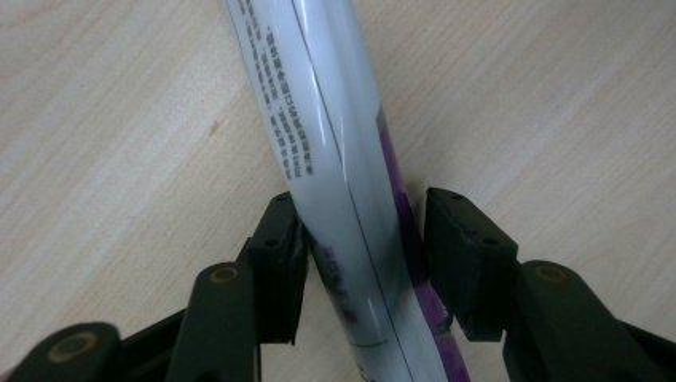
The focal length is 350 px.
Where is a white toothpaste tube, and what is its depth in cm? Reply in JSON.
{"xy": [298, 35], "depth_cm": 7.0}
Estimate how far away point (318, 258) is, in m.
0.079
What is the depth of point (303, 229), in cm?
8.0
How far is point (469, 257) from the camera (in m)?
0.069
